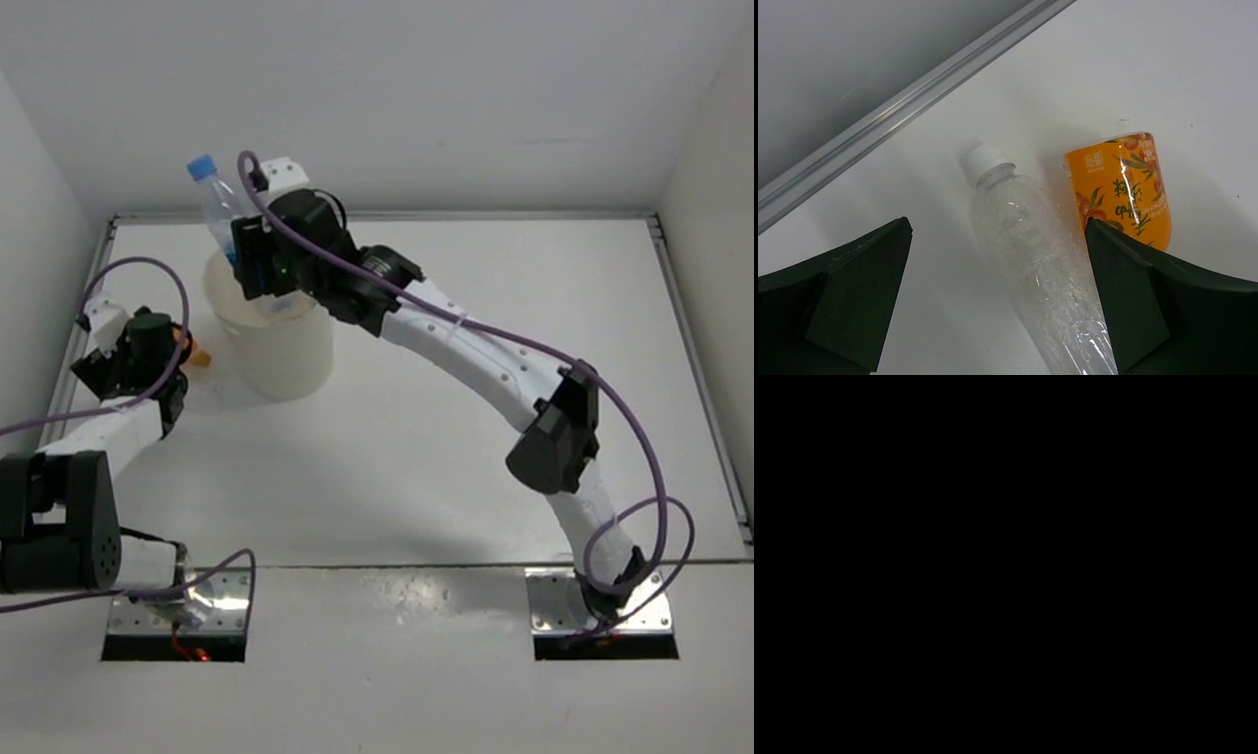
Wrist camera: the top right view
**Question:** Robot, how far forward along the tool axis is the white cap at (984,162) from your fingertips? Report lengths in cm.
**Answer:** 7.3 cm

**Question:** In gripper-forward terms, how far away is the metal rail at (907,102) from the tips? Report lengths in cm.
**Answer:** 17.3 cm

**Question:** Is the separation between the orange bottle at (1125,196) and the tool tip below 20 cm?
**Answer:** yes

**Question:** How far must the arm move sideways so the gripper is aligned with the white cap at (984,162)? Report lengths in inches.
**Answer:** left: 0.5 in

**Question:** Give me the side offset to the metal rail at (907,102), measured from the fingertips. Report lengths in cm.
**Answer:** left: 9.2 cm

